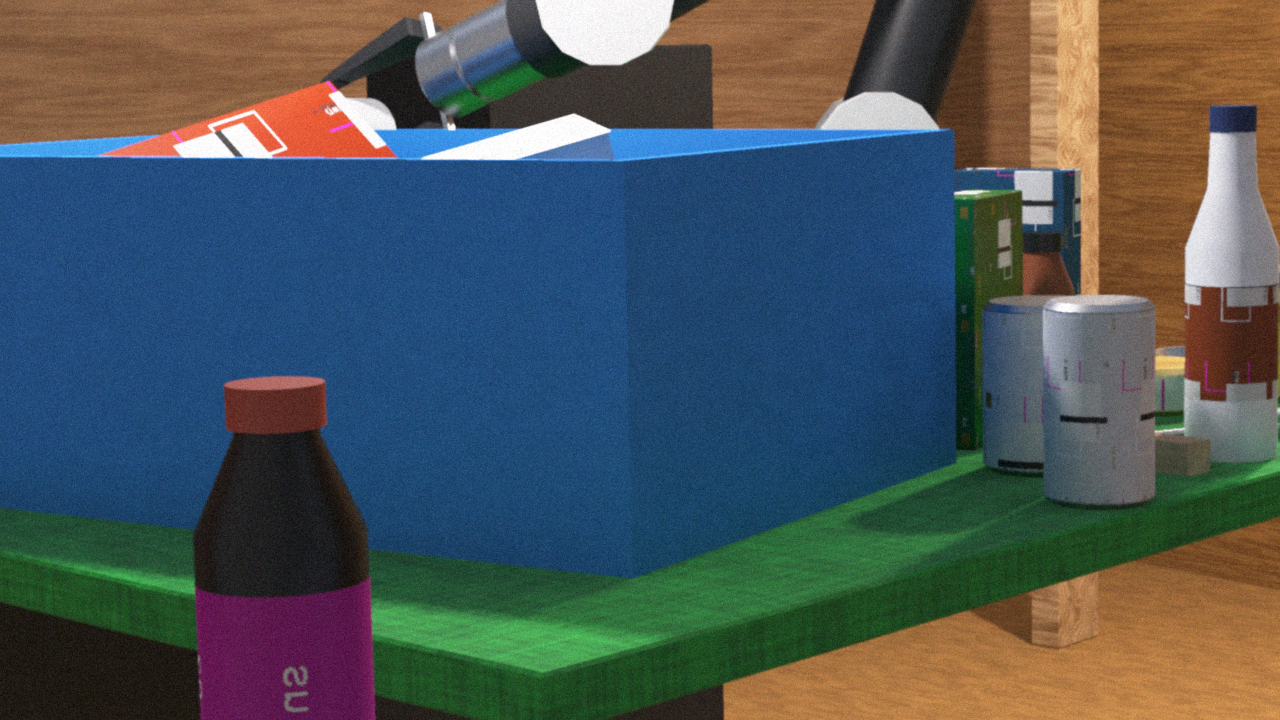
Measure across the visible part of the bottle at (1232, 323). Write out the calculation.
Physical span ≈ 23.1 cm
Edges: (1232, 105), (1232, 461)
Apparent span = 461 - 105 = 356 px
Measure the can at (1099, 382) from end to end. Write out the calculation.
Physical span ≈ 12.6 cm
Edges: (1099, 295), (1099, 509)
Apparent span = 509 - 295 = 214 px
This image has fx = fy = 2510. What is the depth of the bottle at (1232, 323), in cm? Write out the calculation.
Depth = focal length * physical span / apparent span = 2510 * 23.1 / 356 = 162.9 cm
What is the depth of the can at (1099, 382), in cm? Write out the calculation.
Depth = focal length * physical span / apparent span = 2510 * 12.6 / 214 = 147.8 cm
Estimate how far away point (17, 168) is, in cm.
152.9
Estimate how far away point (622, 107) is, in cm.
356.9
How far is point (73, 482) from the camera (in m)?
1.536
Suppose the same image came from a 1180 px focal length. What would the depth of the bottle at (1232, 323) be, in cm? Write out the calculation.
Depth = focal length * physical span / apparent span = 1180 * 23.1 / 356 = 76.6 cm
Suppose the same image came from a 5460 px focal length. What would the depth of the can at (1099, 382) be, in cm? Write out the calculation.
Depth = focal length * physical span / apparent span = 5460 * 12.6 / 214 = 321.5 cm
